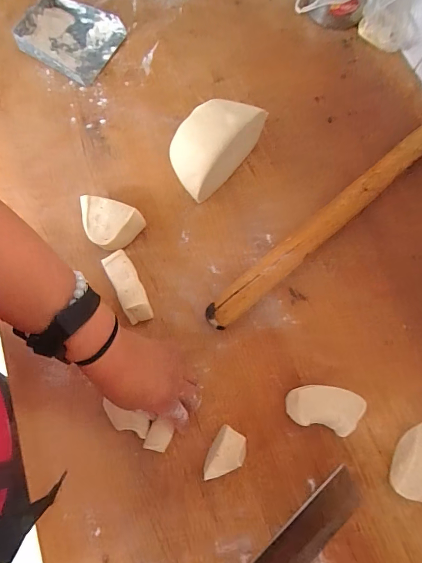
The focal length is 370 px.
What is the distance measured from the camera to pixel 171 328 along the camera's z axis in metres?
0.49

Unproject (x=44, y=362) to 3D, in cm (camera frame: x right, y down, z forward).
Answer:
(-21.9, 10.6, 46.4)

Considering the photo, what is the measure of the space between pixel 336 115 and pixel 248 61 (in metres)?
0.18

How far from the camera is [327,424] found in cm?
44.6

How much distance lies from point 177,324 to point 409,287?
0.33 meters

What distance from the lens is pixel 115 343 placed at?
350mm

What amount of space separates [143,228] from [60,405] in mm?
264

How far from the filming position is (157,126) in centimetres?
58.5

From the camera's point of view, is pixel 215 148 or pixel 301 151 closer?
pixel 215 148

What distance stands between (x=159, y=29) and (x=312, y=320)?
1.924ft

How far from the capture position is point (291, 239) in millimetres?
503

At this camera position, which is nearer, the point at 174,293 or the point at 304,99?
the point at 174,293

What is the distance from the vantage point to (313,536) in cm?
38.8

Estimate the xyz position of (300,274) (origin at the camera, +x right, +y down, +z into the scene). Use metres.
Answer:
(0.123, -0.009, 0.523)

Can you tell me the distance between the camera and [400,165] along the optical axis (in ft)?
1.87

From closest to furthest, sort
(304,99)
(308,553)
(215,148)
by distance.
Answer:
(308,553)
(215,148)
(304,99)

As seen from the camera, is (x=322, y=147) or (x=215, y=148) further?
(x=322, y=147)

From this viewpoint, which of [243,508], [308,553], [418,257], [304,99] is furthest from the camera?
[304,99]

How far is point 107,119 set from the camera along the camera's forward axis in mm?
590

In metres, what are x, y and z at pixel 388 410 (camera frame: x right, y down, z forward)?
(0.228, 0.167, 0.494)

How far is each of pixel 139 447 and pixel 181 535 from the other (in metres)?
0.11

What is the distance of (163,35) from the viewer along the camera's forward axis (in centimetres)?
65.9

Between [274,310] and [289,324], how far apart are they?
1.07 inches
